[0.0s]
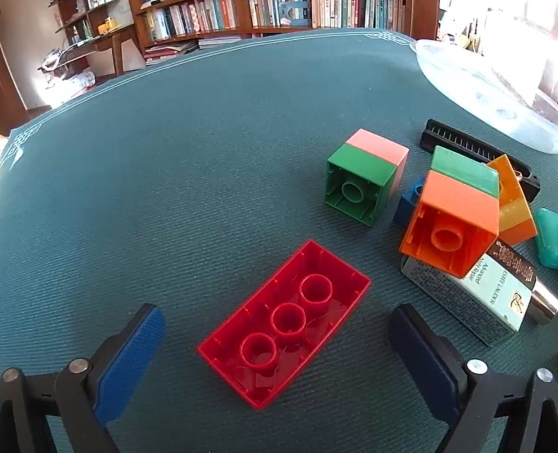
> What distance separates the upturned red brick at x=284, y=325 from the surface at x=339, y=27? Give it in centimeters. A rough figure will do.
140
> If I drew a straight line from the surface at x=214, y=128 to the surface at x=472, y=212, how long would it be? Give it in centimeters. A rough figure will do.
20
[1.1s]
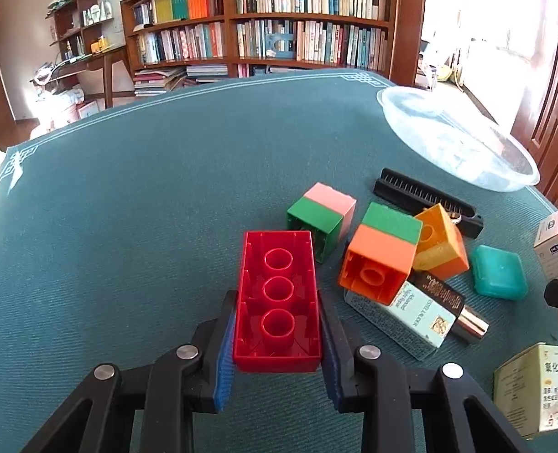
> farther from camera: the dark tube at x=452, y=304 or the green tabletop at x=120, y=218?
green tabletop
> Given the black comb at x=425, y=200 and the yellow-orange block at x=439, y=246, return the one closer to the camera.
yellow-orange block
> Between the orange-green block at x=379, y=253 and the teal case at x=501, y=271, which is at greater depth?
teal case
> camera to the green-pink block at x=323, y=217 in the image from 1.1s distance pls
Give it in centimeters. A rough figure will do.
18
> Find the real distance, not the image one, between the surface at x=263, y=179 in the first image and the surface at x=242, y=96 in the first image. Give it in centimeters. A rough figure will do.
13
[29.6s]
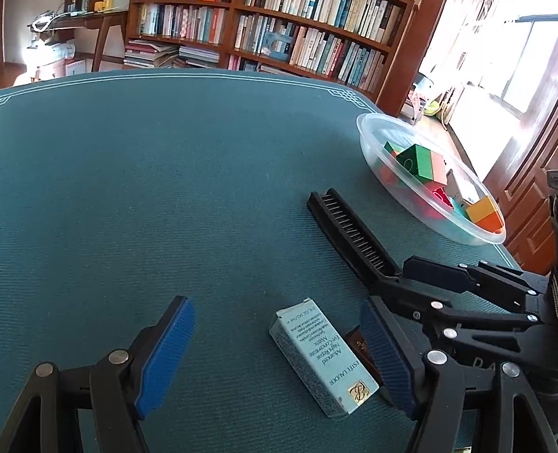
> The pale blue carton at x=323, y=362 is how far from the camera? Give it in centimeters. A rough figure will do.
13
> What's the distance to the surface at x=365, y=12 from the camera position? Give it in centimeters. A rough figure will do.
95
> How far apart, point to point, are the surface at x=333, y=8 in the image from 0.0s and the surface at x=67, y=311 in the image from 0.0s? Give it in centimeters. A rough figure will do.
142
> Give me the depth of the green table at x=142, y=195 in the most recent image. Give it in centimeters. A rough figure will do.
20
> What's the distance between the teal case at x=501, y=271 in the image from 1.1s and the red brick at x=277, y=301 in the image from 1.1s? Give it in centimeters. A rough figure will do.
18
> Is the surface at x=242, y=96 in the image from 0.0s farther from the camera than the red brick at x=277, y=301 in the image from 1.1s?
Yes
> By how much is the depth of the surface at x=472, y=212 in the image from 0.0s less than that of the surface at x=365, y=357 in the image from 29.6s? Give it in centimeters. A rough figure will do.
6
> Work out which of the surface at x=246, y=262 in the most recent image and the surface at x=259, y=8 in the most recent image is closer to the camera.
surface at x=246, y=262 in the most recent image
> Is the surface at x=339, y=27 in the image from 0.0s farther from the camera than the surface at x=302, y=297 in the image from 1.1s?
Yes
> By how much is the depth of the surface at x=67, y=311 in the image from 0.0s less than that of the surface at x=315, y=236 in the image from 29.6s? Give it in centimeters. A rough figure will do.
9
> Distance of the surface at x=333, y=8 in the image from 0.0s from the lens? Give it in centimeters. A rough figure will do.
99
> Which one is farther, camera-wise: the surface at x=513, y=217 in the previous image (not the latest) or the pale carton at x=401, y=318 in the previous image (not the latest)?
surface at x=513, y=217 in the previous image (not the latest)
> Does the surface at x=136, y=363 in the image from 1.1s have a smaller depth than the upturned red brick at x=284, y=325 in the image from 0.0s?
No
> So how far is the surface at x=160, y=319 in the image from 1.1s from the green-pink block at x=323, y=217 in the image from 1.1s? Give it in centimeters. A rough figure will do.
12
